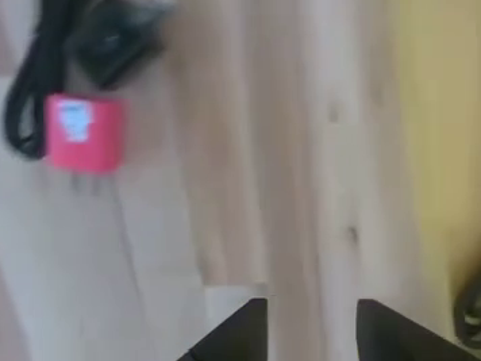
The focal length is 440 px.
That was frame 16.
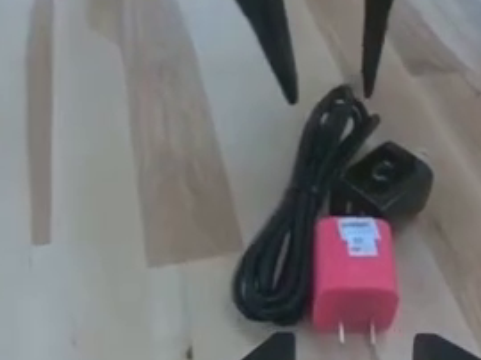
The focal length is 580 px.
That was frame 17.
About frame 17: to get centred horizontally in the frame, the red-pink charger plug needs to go left.
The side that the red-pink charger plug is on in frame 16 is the left.
